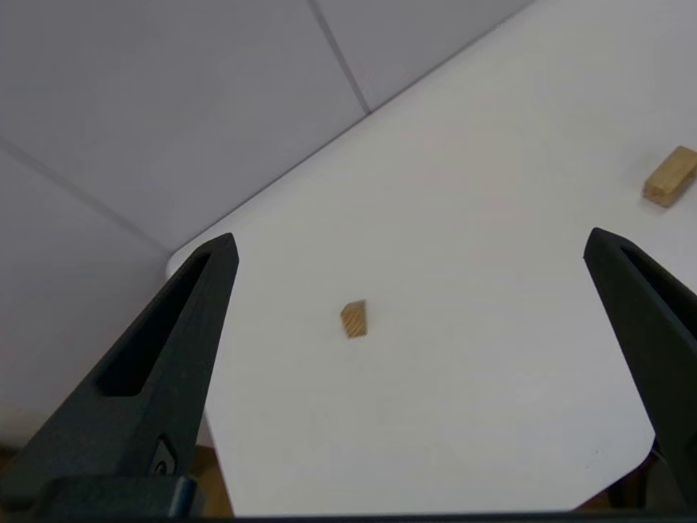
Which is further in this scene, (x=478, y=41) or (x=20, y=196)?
(x=478, y=41)

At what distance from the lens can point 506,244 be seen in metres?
0.555

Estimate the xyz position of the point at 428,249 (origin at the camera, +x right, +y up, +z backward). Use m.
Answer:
(0.104, 0.015, -0.597)

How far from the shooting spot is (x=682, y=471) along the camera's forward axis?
0.263 ft

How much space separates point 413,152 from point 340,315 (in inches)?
10.40

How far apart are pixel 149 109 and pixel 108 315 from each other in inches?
15.46

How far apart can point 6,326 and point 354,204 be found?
57.0 centimetres

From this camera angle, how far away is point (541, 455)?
1.432 ft

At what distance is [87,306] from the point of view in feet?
2.605

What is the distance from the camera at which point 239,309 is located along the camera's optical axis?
0.678m

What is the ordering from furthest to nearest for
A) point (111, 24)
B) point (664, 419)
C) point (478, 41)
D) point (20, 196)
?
1. point (478, 41)
2. point (20, 196)
3. point (111, 24)
4. point (664, 419)

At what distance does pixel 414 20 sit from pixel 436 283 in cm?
39.2

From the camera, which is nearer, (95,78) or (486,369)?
(486,369)

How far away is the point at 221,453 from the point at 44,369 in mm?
466

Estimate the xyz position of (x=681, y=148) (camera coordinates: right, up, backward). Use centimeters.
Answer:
(36.6, 12.5, -48.7)

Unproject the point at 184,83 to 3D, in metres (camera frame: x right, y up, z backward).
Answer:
(-0.205, 0.224, -0.606)

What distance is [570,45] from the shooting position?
0.661 meters

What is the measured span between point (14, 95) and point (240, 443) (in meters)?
0.469

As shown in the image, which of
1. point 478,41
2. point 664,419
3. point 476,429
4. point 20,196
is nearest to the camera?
point 664,419

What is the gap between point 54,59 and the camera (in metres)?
0.530

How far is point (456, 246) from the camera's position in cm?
58.2

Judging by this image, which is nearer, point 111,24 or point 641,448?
point 641,448

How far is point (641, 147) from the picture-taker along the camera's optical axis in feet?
1.778
